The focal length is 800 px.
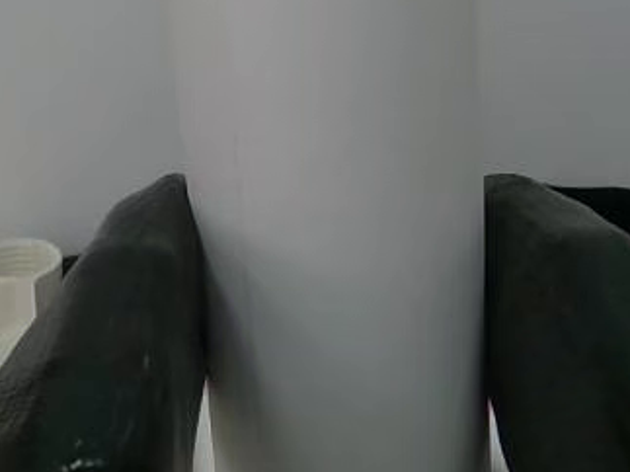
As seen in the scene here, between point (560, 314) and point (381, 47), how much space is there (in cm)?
2.9

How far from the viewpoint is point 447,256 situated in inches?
3.17

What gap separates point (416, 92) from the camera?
0.076 metres

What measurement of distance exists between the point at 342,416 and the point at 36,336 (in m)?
0.032

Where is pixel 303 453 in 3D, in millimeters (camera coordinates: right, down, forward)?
(-1, 22, 84)

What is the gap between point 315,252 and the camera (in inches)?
3.04

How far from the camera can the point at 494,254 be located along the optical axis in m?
0.084

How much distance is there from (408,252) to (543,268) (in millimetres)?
13

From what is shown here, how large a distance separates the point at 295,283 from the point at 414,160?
0.055 ft

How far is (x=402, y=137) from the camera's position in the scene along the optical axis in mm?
76

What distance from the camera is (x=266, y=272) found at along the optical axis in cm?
7.9

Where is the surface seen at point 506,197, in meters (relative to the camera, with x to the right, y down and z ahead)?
(0.020, -0.004, 0.085)

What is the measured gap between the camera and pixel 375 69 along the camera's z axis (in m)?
0.074

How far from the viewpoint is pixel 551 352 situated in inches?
2.83

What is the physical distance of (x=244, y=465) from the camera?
8.9 centimetres

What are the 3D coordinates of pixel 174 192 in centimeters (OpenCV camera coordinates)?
(-1.6, -0.5, 8.9)
